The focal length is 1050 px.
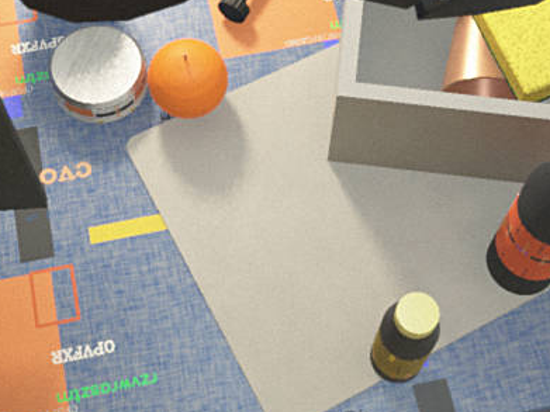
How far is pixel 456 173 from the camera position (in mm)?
909

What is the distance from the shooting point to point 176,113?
35.25 inches

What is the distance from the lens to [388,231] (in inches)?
35.09

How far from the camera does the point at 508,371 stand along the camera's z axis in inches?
33.45

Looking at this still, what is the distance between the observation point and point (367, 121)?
83.9cm

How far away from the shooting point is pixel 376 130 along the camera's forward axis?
0.851 metres

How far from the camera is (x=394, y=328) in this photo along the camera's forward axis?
75.3 centimetres

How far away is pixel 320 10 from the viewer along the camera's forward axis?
97.8 cm
